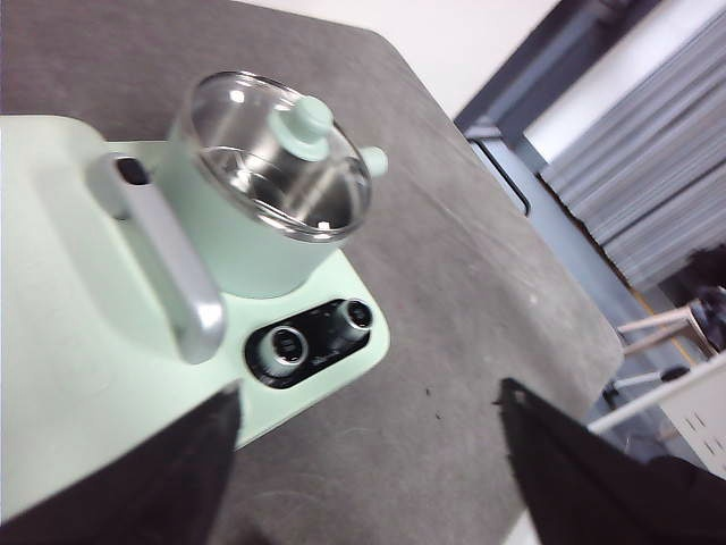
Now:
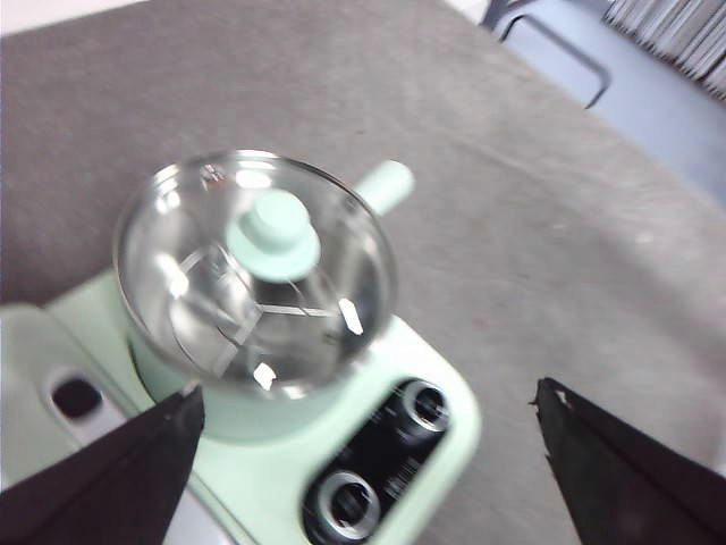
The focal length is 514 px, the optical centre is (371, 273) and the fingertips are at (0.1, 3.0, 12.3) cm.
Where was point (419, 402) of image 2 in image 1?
[351, 310]
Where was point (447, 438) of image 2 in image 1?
[363, 346]
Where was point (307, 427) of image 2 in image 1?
[266, 297]
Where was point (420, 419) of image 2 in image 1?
[351, 320]
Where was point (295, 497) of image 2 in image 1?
[244, 336]
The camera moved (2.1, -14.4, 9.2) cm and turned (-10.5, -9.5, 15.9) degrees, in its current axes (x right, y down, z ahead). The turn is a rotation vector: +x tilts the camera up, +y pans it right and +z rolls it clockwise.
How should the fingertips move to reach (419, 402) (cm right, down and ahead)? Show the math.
In image 1: (351, 310)
Lens distortion: small
With the camera's turn undone = (351, 310) rotated by (10.5, 9.5, -15.9) degrees = (434, 209)
Disparity in y = 209 - 402 = -193 px
Pixels from centre = 209 - 273 = -64 px
Depth = (focal length * move down - pixels from centre * move ahead) / disparity = (514 * (-14.4) - (-64) * 9.2) / (-193) = (-7401.6 - (-588.8)) / (-193) = -6812.8 / (-193) = 35.3 cm
Right of the camera = (x - centre x) * depth / focal length = (419 - 371) * 35.3 / 514 = 3.3 cm
Down from the camera = (y - centre y) * depth / focal length = (402 - 273) * 35.3 / 514 = 8.9 cm
Offset = (right, down, depth) - fingertips = (3.3, 8.9, 35.3) - (0.1, 3.0, 12.3) = (3.2, 5.9, 23.0) cm
Between the fingers? no
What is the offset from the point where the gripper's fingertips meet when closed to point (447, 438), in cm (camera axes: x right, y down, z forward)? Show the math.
In image 1: (363, 346)
Lens distortion: small
With the camera's turn undone = (363, 346) rotated by (10.5, 9.5, -15.9) degrees = (455, 240)
Disparity in y = 240 - 438 = -198 px
Pixels from centre = 240 - 273 = -33 px
Depth = (focal length * move down - pixels from centre * move ahead) / disparity = (514 * (-14.4) - (-33) * 9.2) / (-198) = (-7401.6 - (-303.6)) / (-198) = -7098 / (-198) = 35.8 cm
Right of the camera = (x - centre x) * depth / focal length = (447 - 371) * 35.8 / 514 = 5.3 cm
Down from the camera = (y - centre y) * depth / focal length = (438 - 273) * 35.8 / 514 = 11.5 cm
Offset = (right, down, depth) - fingertips = (5.3, 11.5, 35.8) - (0.1, 3.0, 12.3) = (5.2, 8.5, 23.5) cm
Between the fingers? no
